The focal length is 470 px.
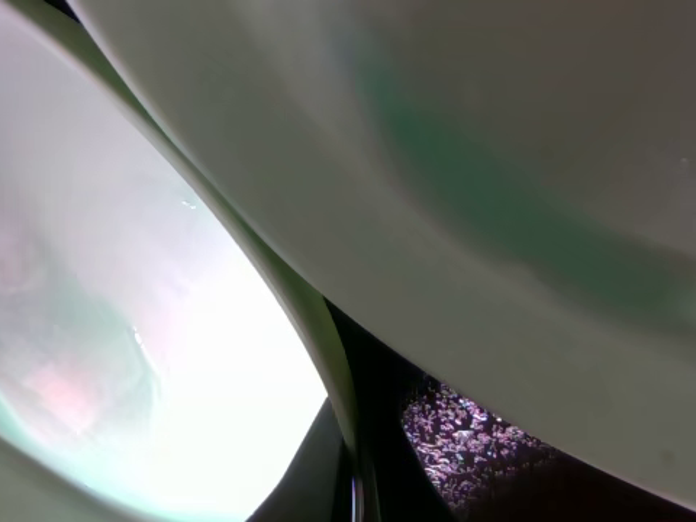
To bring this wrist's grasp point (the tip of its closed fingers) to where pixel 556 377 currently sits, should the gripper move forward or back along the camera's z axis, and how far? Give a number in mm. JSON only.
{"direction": "back", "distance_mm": 23}

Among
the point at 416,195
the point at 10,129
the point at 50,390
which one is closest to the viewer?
the point at 416,195

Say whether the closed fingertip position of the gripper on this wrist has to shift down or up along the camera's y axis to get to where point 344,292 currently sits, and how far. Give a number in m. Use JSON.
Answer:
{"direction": "up", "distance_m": 0.030}

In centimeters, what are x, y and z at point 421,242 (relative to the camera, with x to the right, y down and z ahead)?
(1.1, -0.3, 7.2)

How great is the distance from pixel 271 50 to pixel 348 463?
0.200 ft

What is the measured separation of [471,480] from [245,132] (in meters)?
0.088

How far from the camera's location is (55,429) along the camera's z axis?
140 millimetres

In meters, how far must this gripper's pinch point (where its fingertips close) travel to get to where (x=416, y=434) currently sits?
0.016

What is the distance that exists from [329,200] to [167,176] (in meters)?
0.033

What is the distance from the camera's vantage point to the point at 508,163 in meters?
0.062

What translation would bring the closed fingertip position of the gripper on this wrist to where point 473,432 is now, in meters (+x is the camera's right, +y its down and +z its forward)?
(0.026, 0.002, 0.003)

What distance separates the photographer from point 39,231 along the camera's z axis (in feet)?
0.344

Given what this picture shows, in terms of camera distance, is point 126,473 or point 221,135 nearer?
point 221,135

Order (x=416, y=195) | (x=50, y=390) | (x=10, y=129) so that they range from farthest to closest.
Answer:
(x=50, y=390) > (x=10, y=129) > (x=416, y=195)

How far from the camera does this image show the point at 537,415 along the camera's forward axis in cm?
7.4

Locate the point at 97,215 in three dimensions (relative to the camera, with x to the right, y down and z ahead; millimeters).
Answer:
(-51, -9, 96)

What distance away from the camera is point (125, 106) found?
0.254 feet

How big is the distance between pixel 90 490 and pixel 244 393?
8.2 cm

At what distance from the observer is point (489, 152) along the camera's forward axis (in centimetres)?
6.2

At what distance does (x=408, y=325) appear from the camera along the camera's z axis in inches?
2.95

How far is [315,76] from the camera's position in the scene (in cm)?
6.4

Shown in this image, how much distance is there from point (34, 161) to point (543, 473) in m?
0.121

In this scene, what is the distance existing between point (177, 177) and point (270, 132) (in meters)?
0.023

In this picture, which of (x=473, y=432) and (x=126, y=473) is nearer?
(x=473, y=432)

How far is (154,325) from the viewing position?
107 mm

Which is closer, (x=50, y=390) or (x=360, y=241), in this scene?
(x=360, y=241)

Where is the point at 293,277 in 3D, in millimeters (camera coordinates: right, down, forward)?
(-9, 3, 81)
